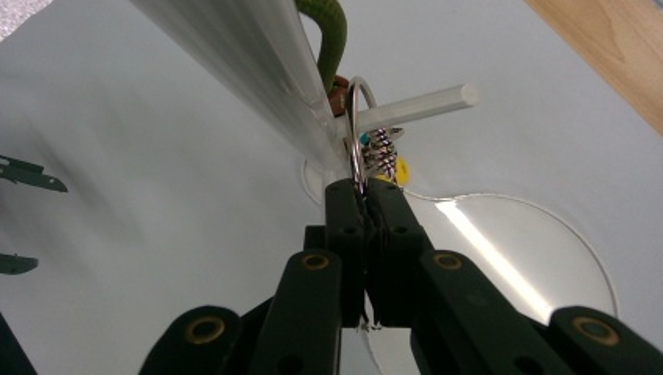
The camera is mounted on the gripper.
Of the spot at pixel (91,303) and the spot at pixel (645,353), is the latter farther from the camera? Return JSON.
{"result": false}
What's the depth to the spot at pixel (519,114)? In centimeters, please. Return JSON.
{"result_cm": 25.4}
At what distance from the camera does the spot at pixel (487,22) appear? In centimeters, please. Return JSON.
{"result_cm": 26.2}
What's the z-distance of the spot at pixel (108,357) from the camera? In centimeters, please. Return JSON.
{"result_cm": 28.3}
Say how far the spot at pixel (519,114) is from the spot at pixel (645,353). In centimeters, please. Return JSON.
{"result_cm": 23.9}
